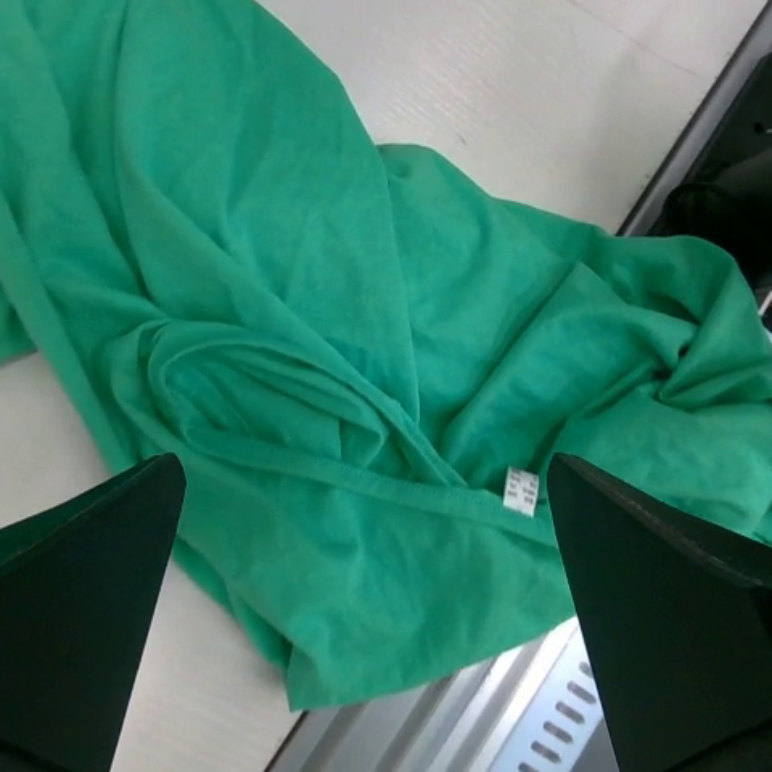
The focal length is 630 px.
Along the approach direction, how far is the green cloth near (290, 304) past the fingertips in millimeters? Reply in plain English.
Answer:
Looking down the gripper's axis, the fingertips are behind the green cloth by 102 millimeters.
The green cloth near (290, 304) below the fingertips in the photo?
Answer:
No.
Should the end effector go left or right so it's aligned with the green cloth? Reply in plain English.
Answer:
The side of the gripper that the green cloth is on is the left.
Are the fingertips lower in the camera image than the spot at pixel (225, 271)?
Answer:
Yes.
